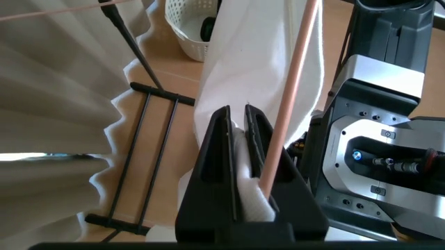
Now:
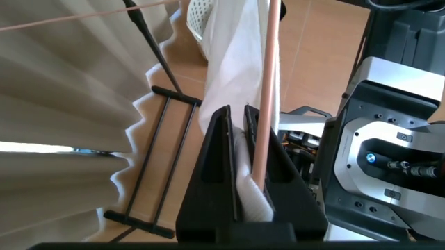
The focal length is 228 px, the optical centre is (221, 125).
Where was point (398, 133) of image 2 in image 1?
[382, 130]
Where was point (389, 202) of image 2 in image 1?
[374, 198]
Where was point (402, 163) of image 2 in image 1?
[387, 160]
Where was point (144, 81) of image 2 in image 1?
[122, 78]
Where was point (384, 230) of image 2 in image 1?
[370, 226]
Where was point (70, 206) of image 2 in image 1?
[47, 215]
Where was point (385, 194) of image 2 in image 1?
[371, 190]
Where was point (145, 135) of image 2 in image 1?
[125, 134]
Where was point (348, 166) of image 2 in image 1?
[336, 165]
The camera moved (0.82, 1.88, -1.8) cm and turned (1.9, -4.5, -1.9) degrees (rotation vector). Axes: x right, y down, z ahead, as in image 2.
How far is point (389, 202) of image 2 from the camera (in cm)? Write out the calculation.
In image 1: (374, 198)
Lens distortion: small
Corrected for the turn = (374, 198) rotated by (-1.9, 4.5, 1.9) degrees = (401, 217)
Shift in y = 217 − 202 = 15 px
Pixels from centre = 217 − 125 = 92 px
Depth = (focal length × move down − pixels from centre × move ahead) ÷ shift = (228 × 1.88 − 92 × (-1.8)) ÷ 15 = (428.64 − (-165.6)) ÷ 15 = 594.24 ÷ 15 = 39.6 cm
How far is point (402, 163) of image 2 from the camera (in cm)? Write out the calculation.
In image 1: (387, 160)
Lens distortion: small
Corrected for the turn = (387, 160) rotated by (-1.9, 4.5, 1.9) degrees = (416, 176)
Shift in x = 416 − 402 = 14 px
Pixels from centre = 416 − 221 = 195 px
Depth = (focal length × move right − pixels from centre × move ahead) ÷ shift = (228 × 0.82 − 195 × (-1.8)) ÷ 14 = (186.96 − (-351)) ÷ 14 = 537.96 ÷ 14 = 38.4 cm
